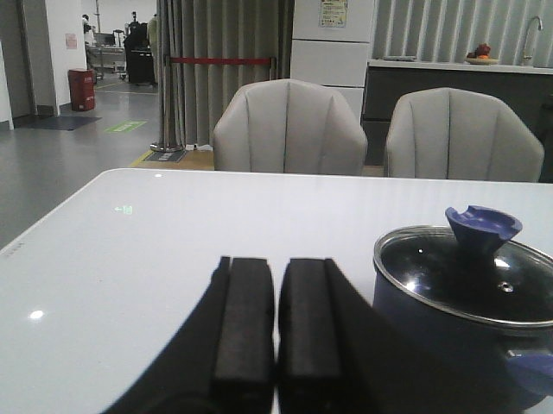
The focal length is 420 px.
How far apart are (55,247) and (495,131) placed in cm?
130.8

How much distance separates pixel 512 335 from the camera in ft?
0.991

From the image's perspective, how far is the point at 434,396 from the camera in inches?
2.62

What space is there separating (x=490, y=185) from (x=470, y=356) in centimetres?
70.3

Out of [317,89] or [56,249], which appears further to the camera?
[317,89]

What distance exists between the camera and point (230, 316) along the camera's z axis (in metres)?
0.090

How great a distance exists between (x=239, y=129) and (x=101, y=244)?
838mm

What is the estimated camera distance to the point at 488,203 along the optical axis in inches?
32.27

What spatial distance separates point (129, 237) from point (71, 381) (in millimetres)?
275

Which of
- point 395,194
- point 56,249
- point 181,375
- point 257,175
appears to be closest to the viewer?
point 181,375

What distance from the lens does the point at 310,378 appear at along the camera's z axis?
0.078 m

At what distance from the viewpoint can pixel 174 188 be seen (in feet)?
2.666

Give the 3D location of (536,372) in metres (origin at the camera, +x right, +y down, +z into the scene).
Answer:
(0.160, 0.114, 0.264)

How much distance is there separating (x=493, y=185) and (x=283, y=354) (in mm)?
968

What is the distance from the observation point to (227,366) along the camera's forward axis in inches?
3.03

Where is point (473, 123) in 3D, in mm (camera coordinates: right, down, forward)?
(644, -210, 1397)

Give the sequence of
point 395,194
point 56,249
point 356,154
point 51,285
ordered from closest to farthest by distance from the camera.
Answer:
point 51,285 < point 56,249 < point 395,194 < point 356,154

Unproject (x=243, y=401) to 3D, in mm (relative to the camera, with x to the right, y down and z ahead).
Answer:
(-6, 37, 75)

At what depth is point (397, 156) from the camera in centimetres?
131.4

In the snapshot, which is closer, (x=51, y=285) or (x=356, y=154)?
(x=51, y=285)

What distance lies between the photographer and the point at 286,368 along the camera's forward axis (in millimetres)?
81

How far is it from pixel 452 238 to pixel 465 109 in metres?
1.122
